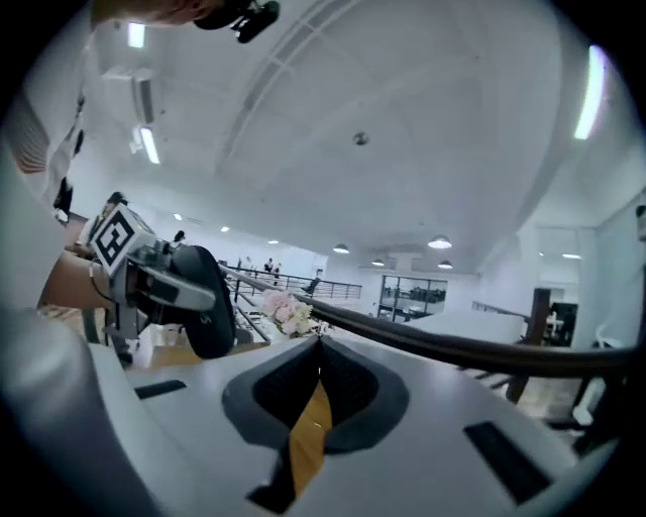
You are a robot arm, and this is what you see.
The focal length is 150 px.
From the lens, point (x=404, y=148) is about 6.9ft away.
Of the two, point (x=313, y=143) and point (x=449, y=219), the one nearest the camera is point (x=313, y=143).
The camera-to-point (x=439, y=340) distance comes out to 1.1ft.
